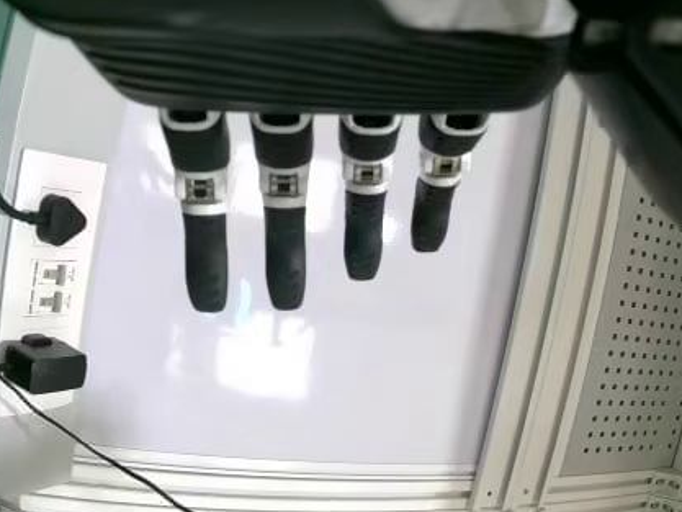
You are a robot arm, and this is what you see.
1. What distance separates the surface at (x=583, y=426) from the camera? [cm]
78.4
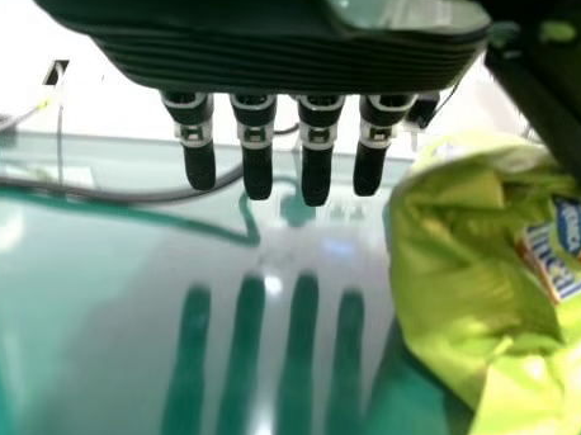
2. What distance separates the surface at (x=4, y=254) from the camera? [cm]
16.5
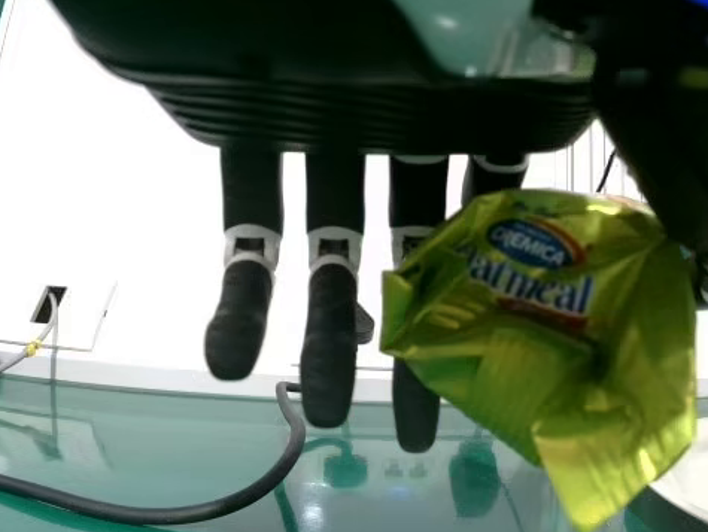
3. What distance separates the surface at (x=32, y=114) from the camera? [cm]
57.7
